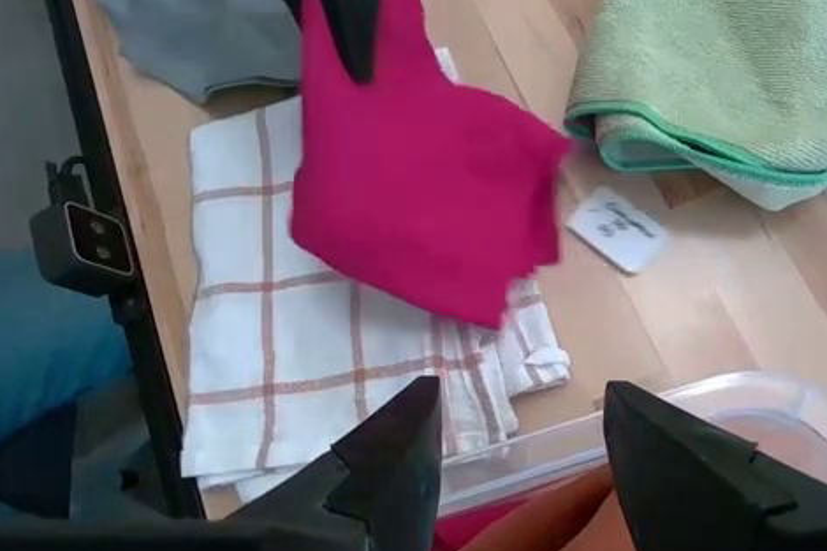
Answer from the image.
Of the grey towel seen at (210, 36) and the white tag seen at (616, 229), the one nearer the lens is the white tag.
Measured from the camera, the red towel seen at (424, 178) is twelve inches away.
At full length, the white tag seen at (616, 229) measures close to two inches.
